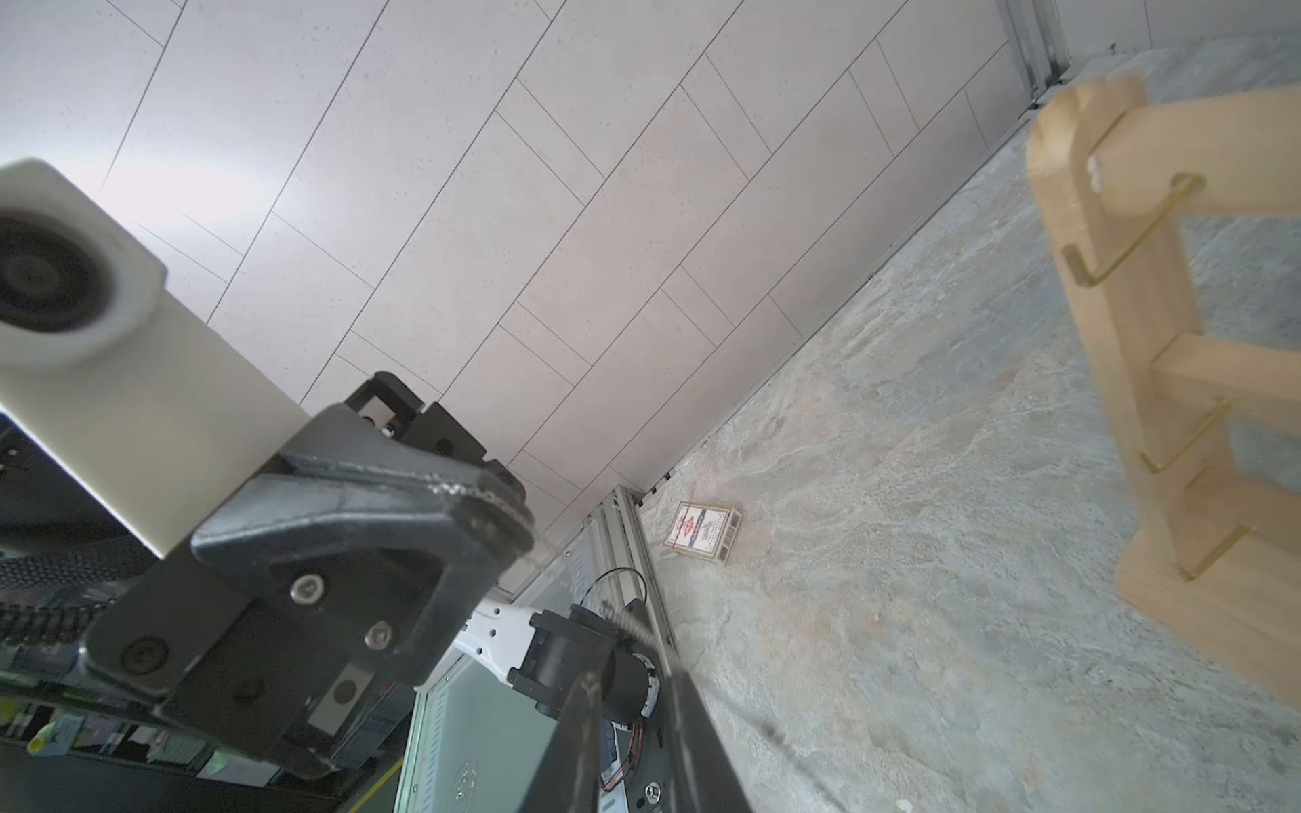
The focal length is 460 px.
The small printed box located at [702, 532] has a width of 5.7 cm.
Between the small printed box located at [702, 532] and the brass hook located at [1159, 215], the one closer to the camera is the brass hook.
